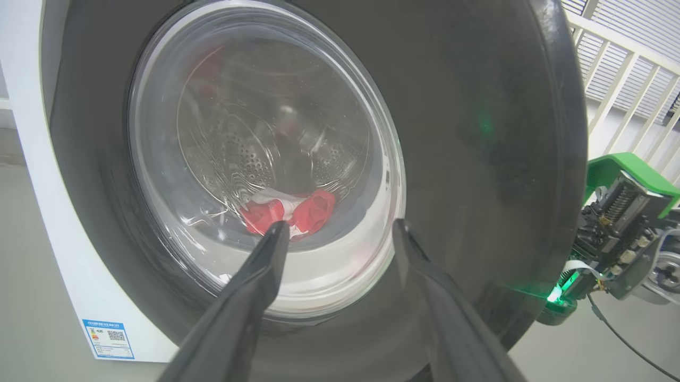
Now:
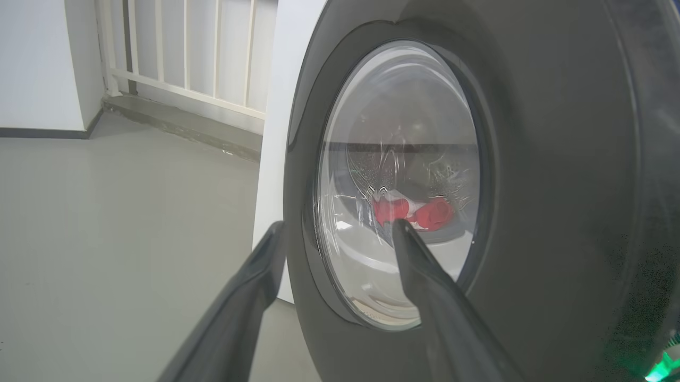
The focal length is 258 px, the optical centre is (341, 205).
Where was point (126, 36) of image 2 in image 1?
out of view
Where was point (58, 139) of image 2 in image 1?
out of view
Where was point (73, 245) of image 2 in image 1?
out of view
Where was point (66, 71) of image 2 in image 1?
out of view
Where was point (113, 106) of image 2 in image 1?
out of view
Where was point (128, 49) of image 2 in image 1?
out of view
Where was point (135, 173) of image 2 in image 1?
out of view
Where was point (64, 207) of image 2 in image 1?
out of view
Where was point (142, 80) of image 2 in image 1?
out of view
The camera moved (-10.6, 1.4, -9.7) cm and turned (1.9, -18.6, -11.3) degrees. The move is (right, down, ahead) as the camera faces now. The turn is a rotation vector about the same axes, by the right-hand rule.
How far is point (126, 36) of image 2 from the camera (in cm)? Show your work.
In image 1: out of view, so can't triangulate
Estimated depth ~ 148.0 cm
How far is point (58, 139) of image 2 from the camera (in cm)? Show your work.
In image 1: out of view, so can't triangulate
Estimated depth ~ 121.5 cm
